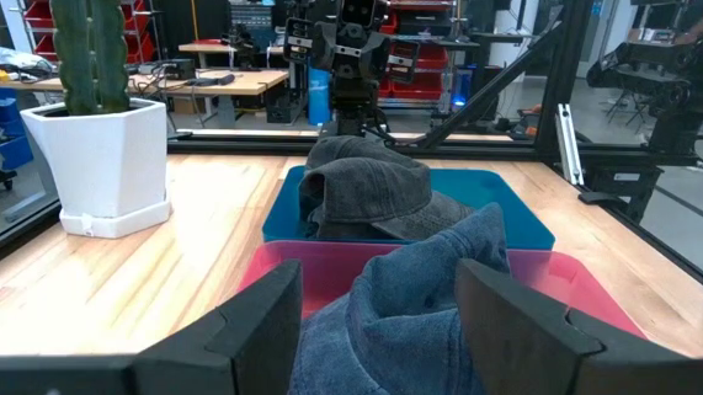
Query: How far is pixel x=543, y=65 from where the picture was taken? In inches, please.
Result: 29.7
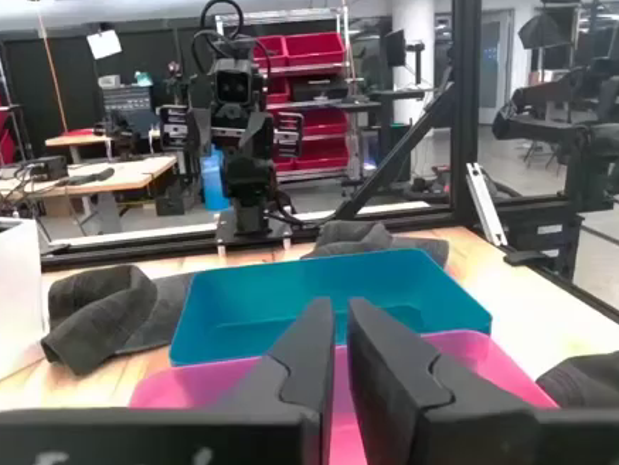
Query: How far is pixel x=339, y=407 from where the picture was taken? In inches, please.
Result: 14.1
